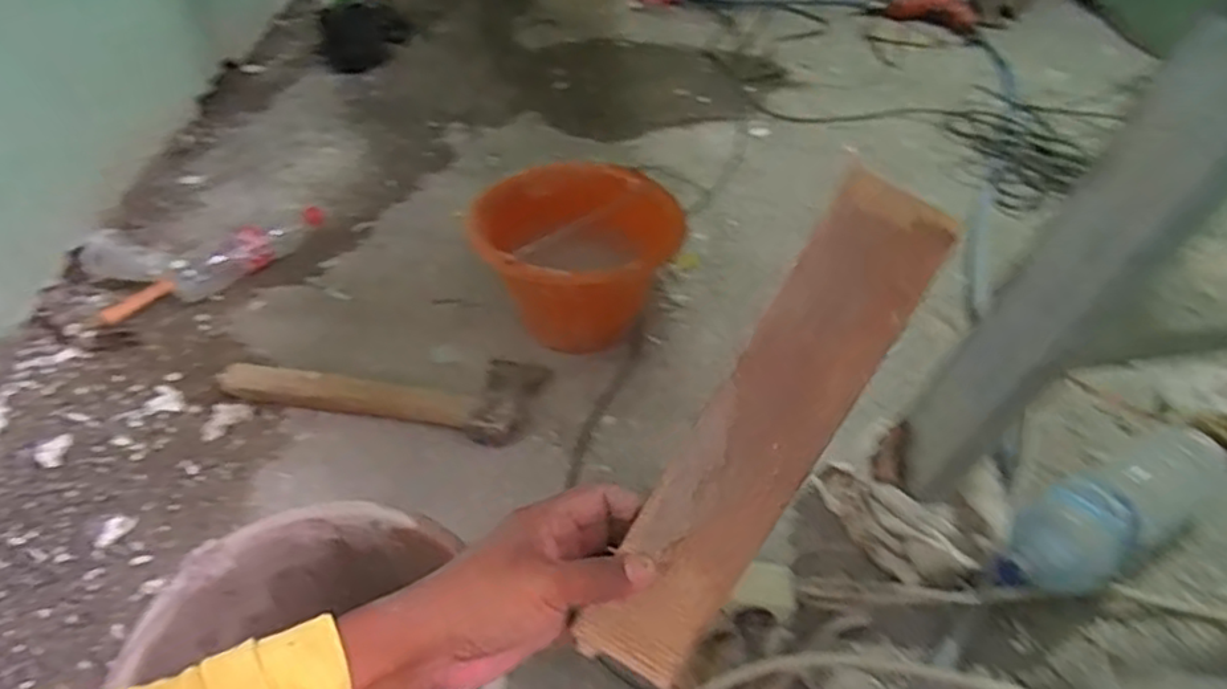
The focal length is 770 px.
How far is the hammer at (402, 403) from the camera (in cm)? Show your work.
Edges: (215, 378), (550, 376)
True size parallel to the image plane ≈ 40.0 cm
Size in pixels = √((550 - 215)² + (378 - 376)²) = 335 px
Depth = focal length · true size / size in pixels = 770 · 40.0 / 335 = 91.9 cm
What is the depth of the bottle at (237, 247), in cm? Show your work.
Edges: (172, 289), (323, 209)
True size parallel to the image plane ≈ 24.6 cm
Size in pixels = √((323 - 172)² + (289 - 209)²) = 171 px
Depth = focal length · true size / size in pixels = 770 · 24.6 / 171 = 110.8 cm
